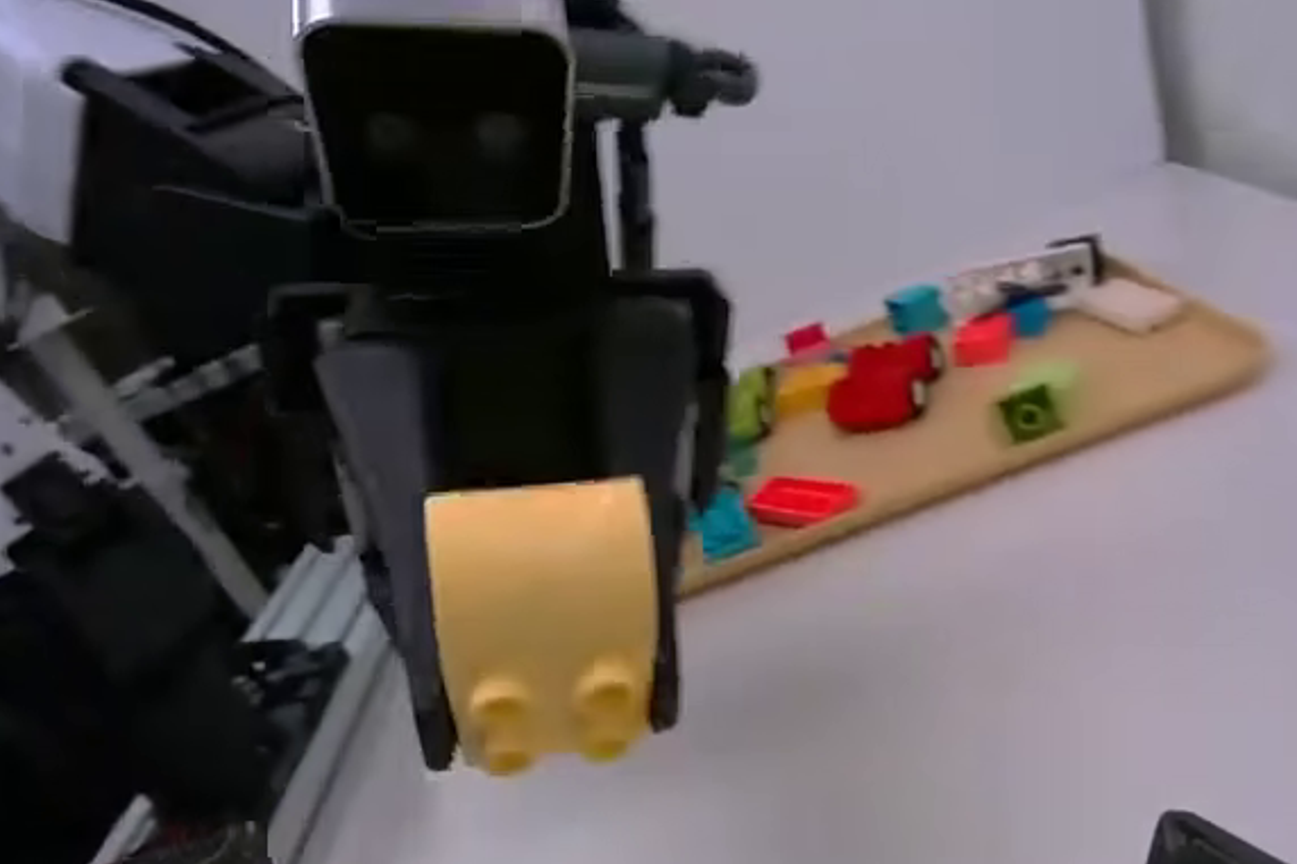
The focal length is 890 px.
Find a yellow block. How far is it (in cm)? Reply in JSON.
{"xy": [540, 581], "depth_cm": 12.2}
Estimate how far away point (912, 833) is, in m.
0.321
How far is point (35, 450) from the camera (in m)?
0.353
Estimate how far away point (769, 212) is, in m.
0.781
